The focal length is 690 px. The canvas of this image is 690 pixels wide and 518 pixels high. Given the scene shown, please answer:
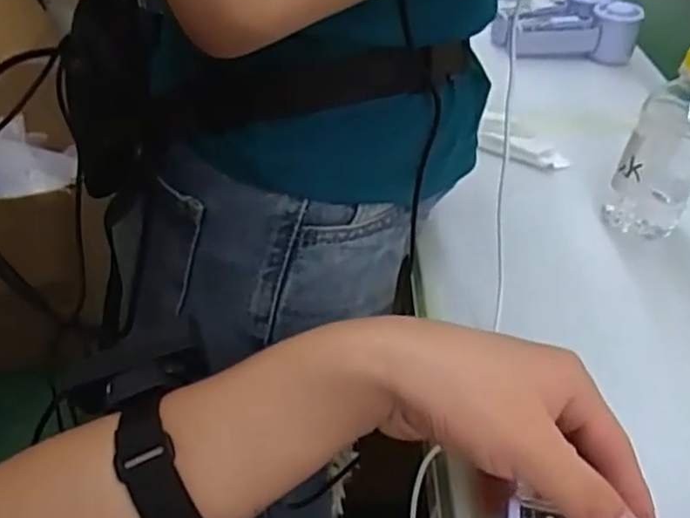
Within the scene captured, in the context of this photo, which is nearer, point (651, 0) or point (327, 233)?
point (327, 233)

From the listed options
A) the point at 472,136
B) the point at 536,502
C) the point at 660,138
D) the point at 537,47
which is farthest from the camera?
the point at 537,47

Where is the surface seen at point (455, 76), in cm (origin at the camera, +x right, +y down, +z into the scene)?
(6.8, -11.3, 43.3)

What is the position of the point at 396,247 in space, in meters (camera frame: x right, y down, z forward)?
(0.033, -0.008, 0.453)

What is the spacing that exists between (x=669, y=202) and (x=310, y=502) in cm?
36.5

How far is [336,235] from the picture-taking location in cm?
41.1

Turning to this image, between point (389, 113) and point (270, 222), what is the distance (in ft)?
0.302

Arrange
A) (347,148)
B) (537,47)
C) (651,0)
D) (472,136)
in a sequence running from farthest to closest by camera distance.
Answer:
(651,0), (537,47), (472,136), (347,148)

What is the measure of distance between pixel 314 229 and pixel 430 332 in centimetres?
12.2

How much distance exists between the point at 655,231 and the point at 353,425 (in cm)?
35.9

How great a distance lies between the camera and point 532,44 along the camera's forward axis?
83.3cm

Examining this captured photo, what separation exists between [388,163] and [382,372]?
156mm

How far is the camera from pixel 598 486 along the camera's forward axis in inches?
11.39

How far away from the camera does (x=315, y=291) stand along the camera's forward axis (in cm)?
42.2

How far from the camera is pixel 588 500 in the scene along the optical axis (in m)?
0.292

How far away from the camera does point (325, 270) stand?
16.46 inches

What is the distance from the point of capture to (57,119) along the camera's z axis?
1.493 meters

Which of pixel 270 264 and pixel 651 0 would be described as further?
pixel 651 0

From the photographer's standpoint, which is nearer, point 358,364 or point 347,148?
point 358,364

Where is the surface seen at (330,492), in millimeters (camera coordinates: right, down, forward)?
(-12, 186, 548)

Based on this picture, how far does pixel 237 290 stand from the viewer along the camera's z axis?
416mm

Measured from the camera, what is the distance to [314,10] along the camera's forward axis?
0.907 feet

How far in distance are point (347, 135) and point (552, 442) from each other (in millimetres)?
194
